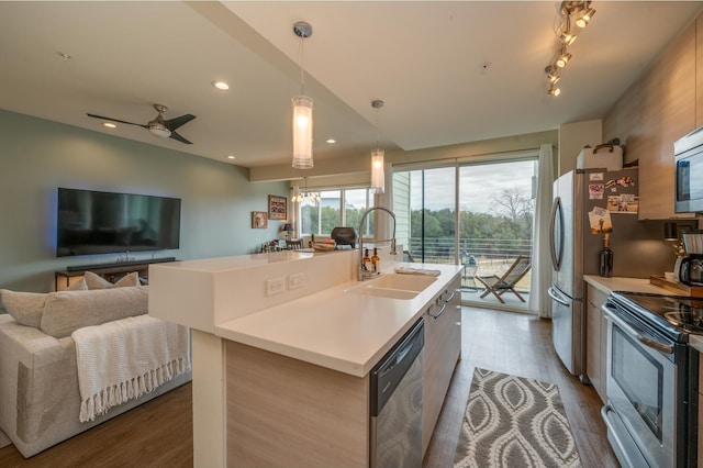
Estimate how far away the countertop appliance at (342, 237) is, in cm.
231.2
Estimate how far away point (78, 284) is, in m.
2.225
